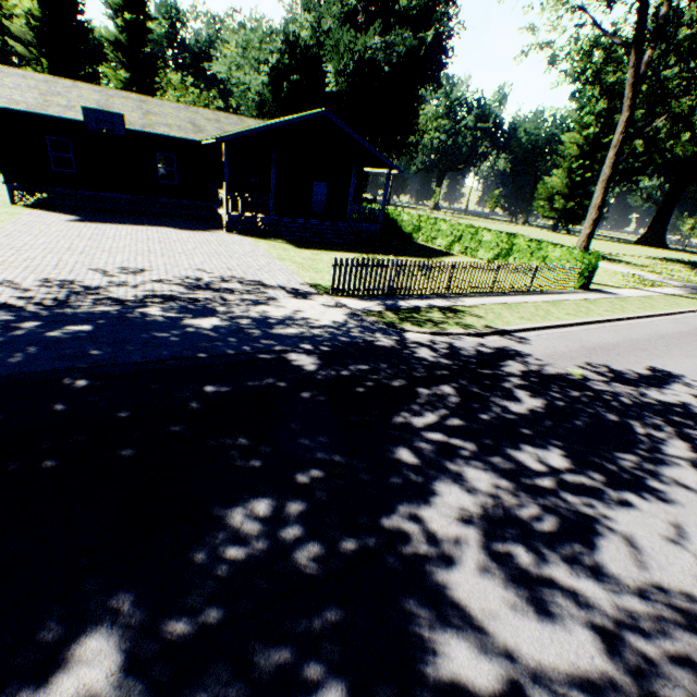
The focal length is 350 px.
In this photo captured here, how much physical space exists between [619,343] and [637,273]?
22.1 metres

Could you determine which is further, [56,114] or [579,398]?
[56,114]

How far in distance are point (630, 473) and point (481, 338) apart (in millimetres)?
5023

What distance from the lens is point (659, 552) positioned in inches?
160

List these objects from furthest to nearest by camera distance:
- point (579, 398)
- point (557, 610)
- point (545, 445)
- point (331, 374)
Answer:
point (579, 398) > point (331, 374) > point (545, 445) > point (557, 610)

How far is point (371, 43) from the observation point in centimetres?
2927

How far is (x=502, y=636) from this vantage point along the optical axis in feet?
10.0

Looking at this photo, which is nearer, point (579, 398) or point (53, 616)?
point (53, 616)

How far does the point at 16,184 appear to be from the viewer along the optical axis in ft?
59.8

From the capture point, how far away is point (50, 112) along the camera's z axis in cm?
1698

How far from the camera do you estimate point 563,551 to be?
12.8 ft

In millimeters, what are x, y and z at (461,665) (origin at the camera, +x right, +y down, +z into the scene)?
(913, 2571, 2822)

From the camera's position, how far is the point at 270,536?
11.8 ft

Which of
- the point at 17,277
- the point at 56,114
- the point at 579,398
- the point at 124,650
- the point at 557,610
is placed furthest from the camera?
the point at 56,114

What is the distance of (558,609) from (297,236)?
2092 cm

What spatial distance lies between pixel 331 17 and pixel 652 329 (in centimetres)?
3651

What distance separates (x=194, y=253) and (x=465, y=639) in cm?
1490

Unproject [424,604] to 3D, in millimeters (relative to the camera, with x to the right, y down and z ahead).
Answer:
(696, 2357, 3203)

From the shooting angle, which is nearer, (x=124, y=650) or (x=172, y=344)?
(x=124, y=650)

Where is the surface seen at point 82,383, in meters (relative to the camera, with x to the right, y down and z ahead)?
(-4.18, 0.56, 5.47)

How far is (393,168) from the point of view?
21.7 m

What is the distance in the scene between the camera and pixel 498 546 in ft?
12.6

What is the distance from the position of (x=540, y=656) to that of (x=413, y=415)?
3325 millimetres
